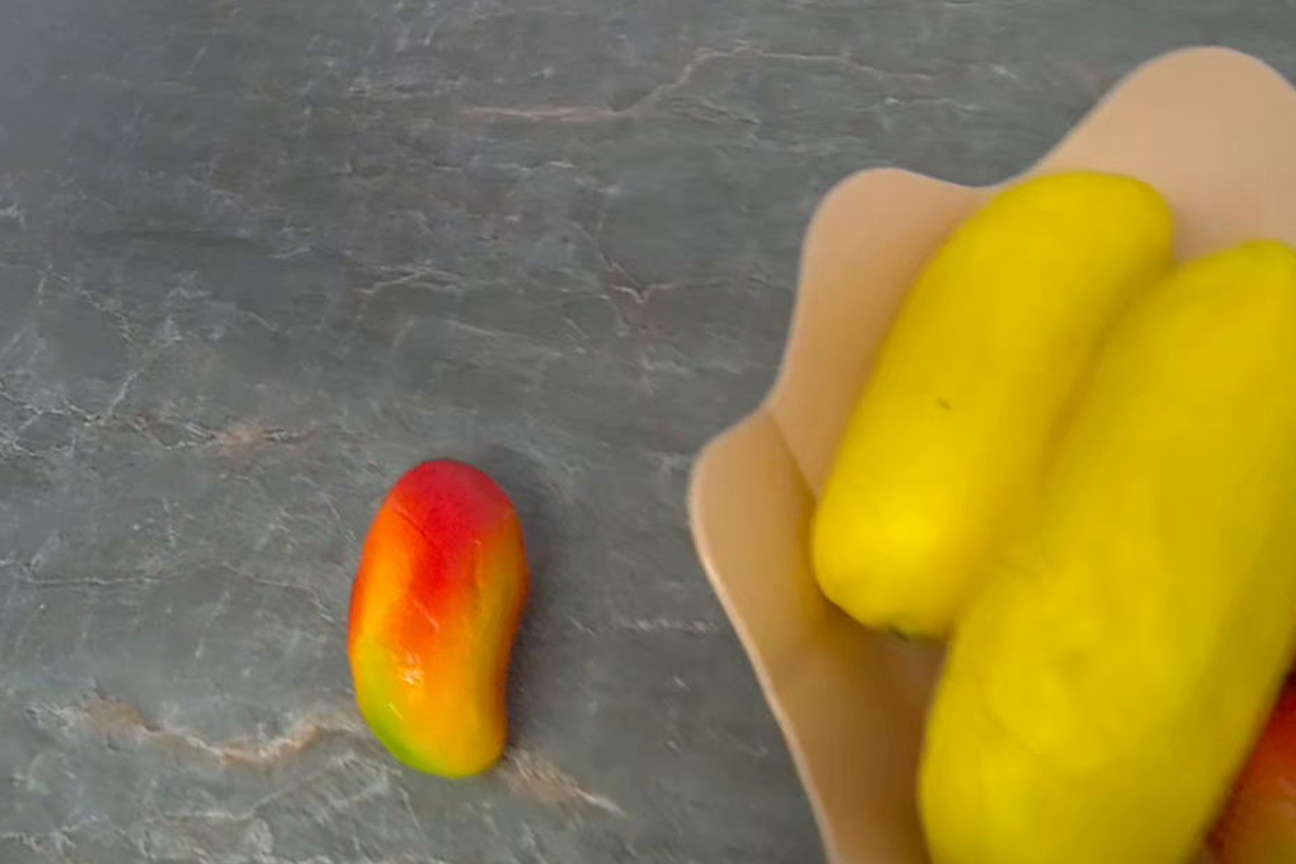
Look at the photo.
The direction the smooth yellow fruit at (x=1135, y=626) must move sideways to be horizontally centred in the image is left.
The smooth yellow fruit at (x=1135, y=626) lies, in relation to the mango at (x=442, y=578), on the right side of it in the image.
Judged by distance to the camera, the mango versus the smooth yellow fruit at (x=1135, y=626) is farther.
